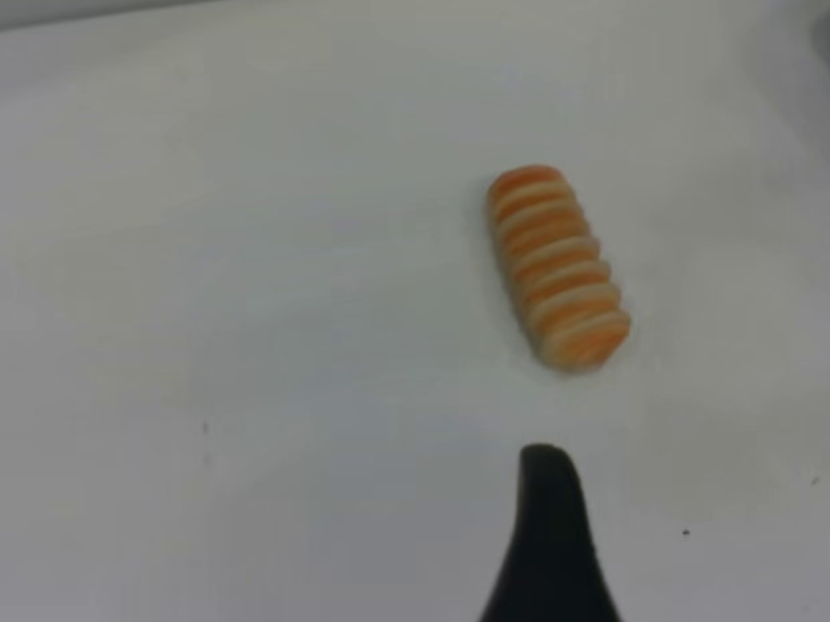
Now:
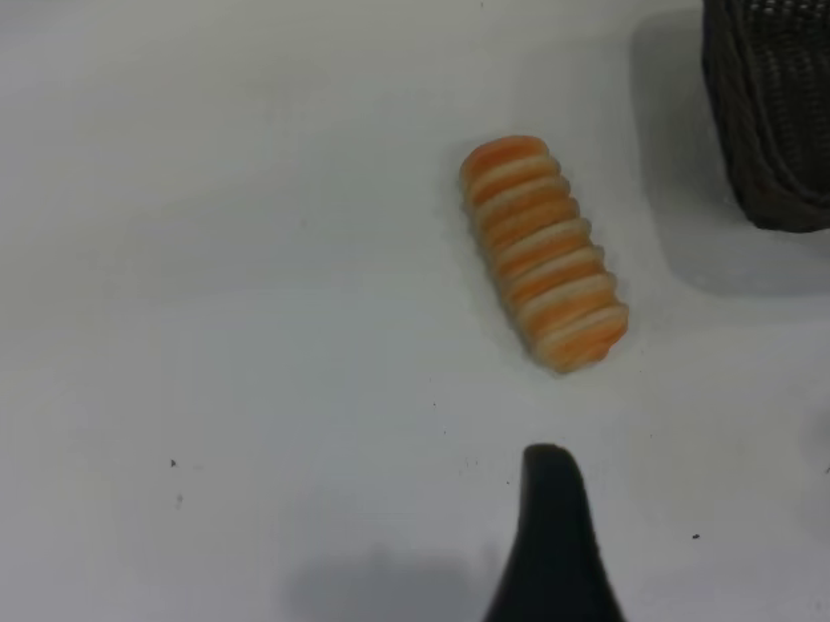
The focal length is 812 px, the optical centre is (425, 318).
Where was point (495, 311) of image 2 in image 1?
[508, 318]
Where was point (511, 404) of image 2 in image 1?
[518, 401]
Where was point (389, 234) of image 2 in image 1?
[417, 246]
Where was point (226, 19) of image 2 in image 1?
[291, 63]
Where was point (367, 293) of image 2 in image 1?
[393, 294]
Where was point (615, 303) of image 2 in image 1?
[618, 310]
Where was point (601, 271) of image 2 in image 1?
[607, 282]
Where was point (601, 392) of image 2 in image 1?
[603, 396]
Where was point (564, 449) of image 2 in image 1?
[562, 450]
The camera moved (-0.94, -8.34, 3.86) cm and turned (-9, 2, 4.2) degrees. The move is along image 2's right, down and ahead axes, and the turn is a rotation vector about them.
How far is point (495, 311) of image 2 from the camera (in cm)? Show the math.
Same point in image 1: (508, 318)
Lens distortion: small
With the camera's turn undone = (508, 318) rotated by (9, -2, -4.2) degrees = (475, 185)
Shift in y = 185 - 311 = -126 px
Pixels from centre = 185 - 318 = -133 px
Depth = (focal length × move down - pixels from centre × move ahead) / shift = (812 × (-8.34) - (-133) × 3.86) / (-126) = (-6772.08 - (-513.38)) / (-126) = -6258.7 / (-126) = 49.7 cm
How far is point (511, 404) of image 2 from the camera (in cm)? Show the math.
Same point in image 1: (518, 401)
Lens distortion: small
With the camera's turn undone = (518, 401) rotated by (9, -2, -4.2) degrees = (490, 267)
Shift in y = 267 - 404 = -137 px
Pixels from centre = 267 - 318 = -51 px
Depth = (focal length × move down - pixels from centre × move ahead) / shift = (812 × (-8.34) - (-51) × 3.86) / (-137) = (-6772.08 - (-196.86)) / (-137) = -6575.22 / (-137) = 48.0 cm
